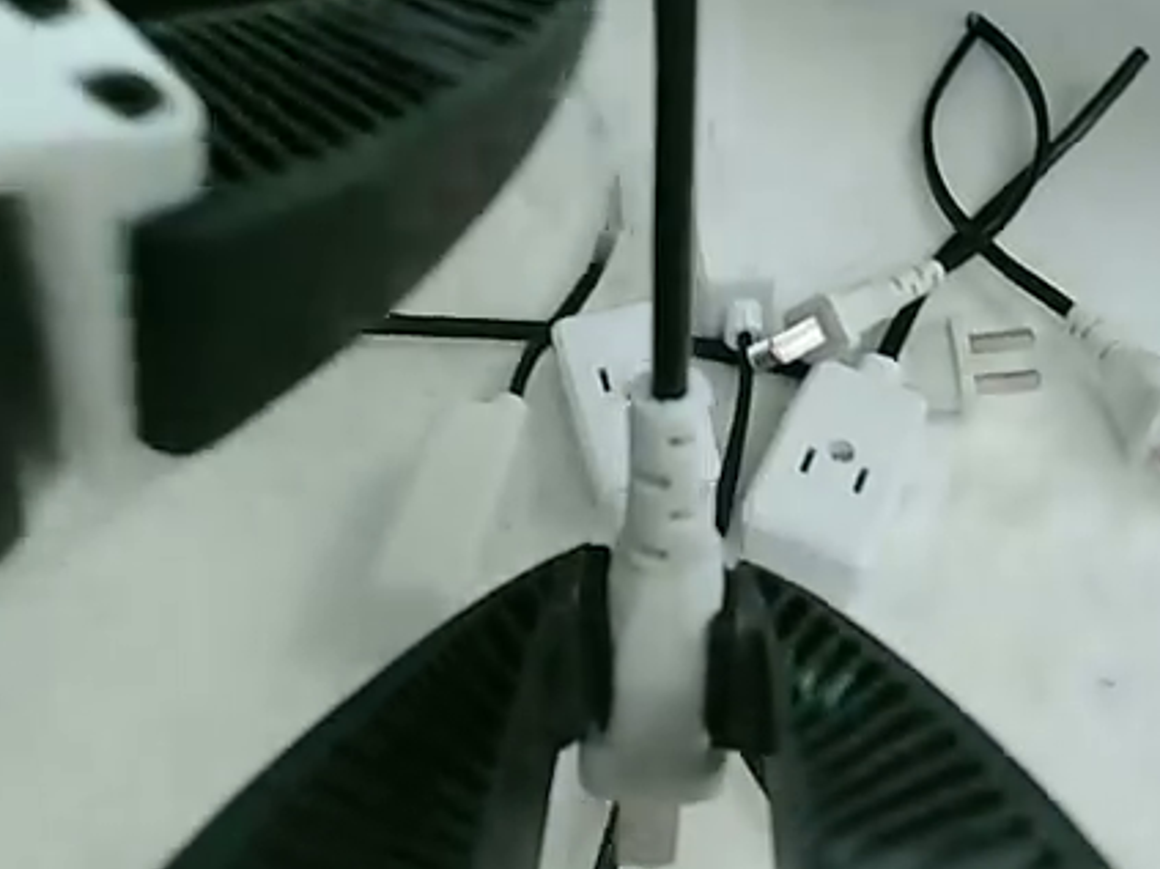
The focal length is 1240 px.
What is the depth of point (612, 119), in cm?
37.2
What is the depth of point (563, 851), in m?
0.24
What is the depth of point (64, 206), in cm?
8.0
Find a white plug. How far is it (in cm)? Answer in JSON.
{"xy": [840, 472], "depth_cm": 26.8}
